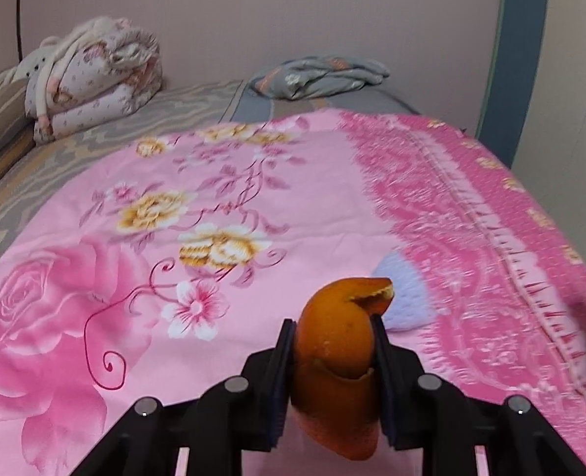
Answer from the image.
> From the camera, how far is the pink bedspread at pixel <84, 311>, in metres?
Depth: 0.240 meters.
> From the camera, how far is the orange peel at pixel <337, 360>, in metres?
Depth: 0.086 meters.
> From the camera, how far is the spot at pixel <578, 208>, in metres?
Depth: 0.768 meters.
> From the camera, how far is the spot at pixel <260, 30>, in metres?
Depth: 1.259 meters.
> From the camera, how far is the spot at pixel <193, 154>, in metres?
Depth: 0.526 meters.
> From the camera, how far is the spot at pixel <394, 409>, in metres?
Depth: 0.063 meters.
